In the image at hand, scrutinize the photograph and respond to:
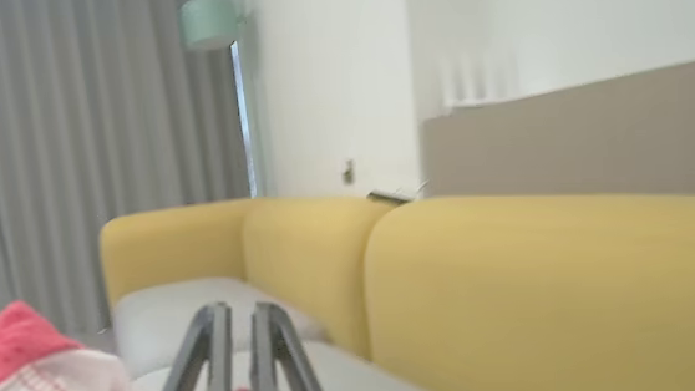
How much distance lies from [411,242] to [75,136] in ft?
8.427

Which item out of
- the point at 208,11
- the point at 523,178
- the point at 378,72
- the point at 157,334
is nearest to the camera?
the point at 523,178

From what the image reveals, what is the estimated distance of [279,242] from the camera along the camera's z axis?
7.283 ft

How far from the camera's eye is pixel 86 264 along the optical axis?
3298 mm

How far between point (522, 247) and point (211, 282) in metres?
1.728

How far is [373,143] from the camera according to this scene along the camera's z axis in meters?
2.188

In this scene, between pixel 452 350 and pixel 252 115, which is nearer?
pixel 452 350

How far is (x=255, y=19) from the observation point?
3.261m

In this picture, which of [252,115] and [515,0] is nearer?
[515,0]

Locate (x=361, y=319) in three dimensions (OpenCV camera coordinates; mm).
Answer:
(38, 335, 1652)

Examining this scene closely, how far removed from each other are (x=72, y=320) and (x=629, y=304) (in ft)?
10.087

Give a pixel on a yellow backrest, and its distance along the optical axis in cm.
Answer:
[685, 359], 78.5 cm

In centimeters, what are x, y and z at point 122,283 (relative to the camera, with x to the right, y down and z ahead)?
(-101.9, 39.3, 263.4)

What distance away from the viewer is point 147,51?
3.488 meters

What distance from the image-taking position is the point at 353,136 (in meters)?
2.316

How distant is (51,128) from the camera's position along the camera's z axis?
3.255 metres

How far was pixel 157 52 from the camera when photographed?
3.510 m

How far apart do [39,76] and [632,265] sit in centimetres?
324.3
